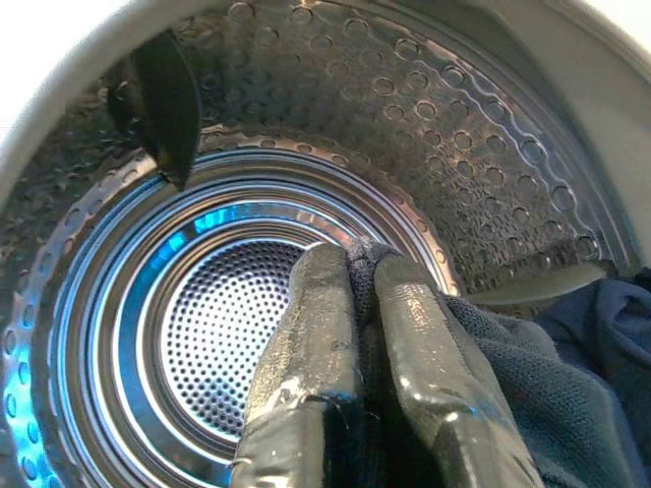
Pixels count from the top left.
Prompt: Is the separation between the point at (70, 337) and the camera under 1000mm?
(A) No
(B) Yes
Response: (B) Yes

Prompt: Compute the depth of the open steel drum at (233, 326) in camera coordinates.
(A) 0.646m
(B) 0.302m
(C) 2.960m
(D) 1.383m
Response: (A) 0.646m

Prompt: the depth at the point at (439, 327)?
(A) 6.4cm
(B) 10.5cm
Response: (A) 6.4cm

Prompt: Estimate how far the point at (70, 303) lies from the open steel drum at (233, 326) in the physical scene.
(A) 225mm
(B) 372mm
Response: (A) 225mm

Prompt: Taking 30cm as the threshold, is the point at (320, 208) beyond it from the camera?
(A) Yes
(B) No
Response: (A) Yes

